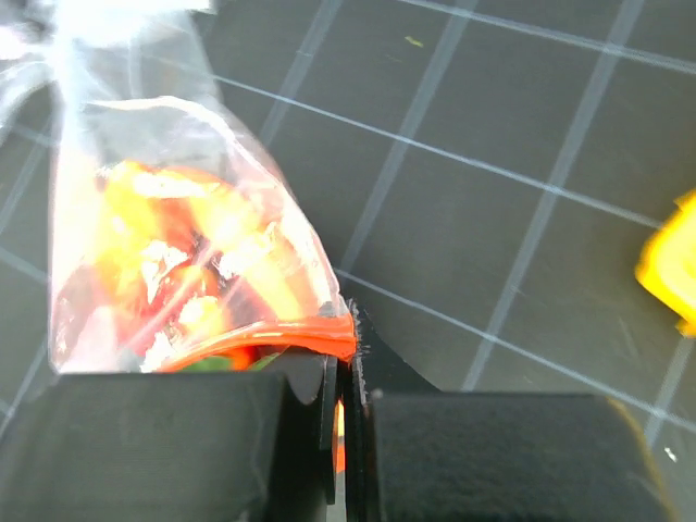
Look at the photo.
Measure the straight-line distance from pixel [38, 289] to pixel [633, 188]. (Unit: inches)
Close to 18.1 inches.
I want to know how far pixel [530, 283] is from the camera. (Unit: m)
Close to 0.276 meters.
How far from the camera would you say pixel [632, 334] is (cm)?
Pixel [632, 334] sits about 25.8 centimeters away.
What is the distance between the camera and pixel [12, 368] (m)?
Estimated at 0.351 meters.
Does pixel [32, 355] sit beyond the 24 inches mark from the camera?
no
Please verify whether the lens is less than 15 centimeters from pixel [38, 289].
no
